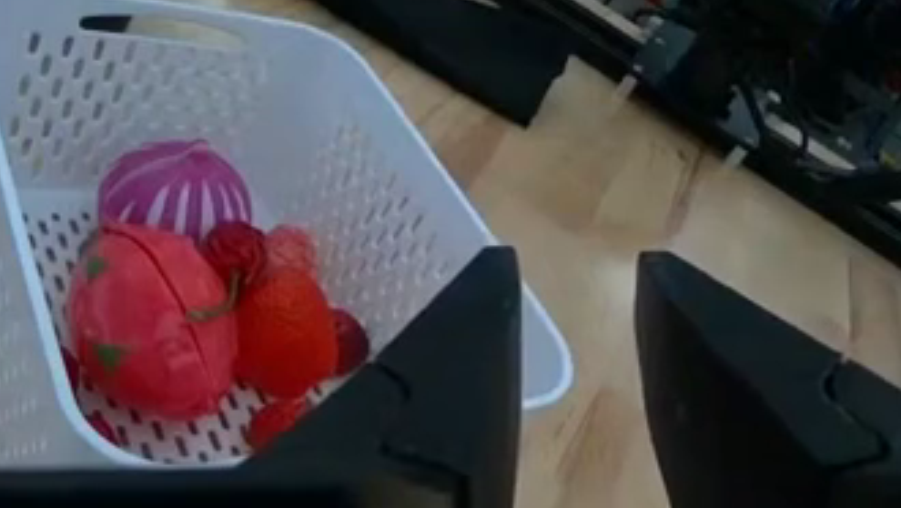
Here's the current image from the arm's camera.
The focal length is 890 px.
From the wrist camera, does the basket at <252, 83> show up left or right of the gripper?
left
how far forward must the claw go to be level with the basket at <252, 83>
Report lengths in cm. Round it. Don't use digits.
twenty-five centimetres
